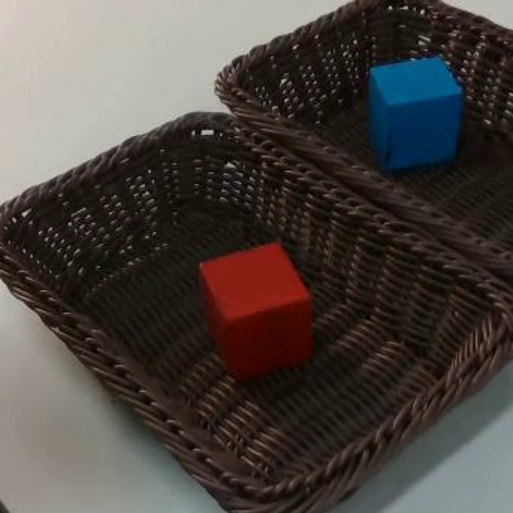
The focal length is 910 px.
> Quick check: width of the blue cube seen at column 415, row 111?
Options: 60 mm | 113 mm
60 mm
